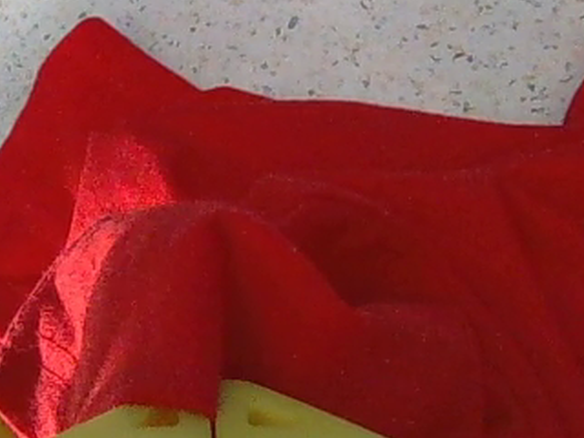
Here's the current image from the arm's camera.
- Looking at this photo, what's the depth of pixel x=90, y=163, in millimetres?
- Approx. 245 mm.
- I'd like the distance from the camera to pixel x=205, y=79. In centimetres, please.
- Approx. 27.3 cm.
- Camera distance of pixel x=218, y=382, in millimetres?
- Approx. 86 mm.
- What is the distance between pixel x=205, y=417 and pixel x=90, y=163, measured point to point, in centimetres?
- Approx. 18.1 cm.
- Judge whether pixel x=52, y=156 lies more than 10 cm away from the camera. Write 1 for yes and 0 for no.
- 1
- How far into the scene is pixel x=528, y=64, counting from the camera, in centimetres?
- Approx. 24.3 cm.
